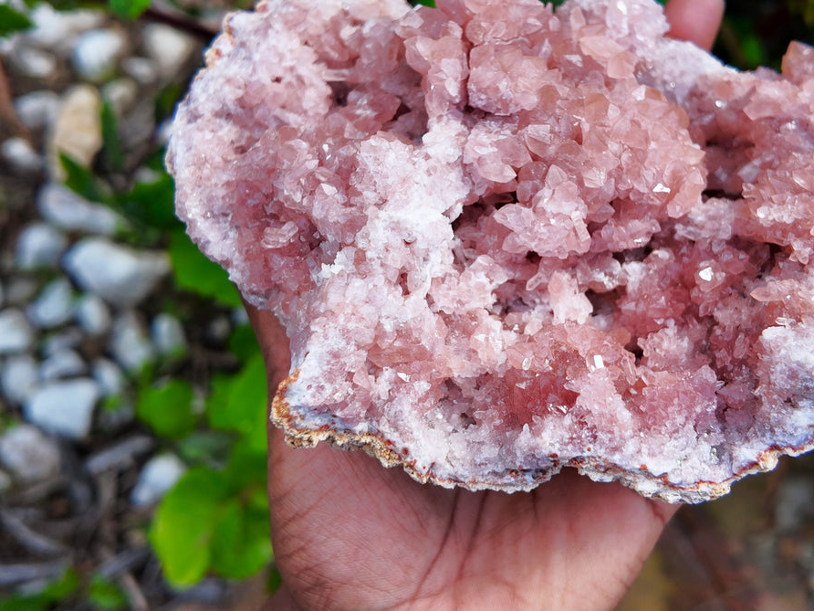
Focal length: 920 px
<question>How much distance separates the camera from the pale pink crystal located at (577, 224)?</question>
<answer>21.4 cm</answer>
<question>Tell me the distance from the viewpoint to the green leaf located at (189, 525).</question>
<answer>35.7 cm</answer>
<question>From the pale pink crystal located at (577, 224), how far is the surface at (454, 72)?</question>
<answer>4.6 cm</answer>
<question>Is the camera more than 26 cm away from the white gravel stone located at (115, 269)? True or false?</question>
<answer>true</answer>
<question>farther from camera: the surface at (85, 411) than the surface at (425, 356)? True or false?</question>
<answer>true</answer>
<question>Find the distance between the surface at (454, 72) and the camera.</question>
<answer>21.9 cm</answer>
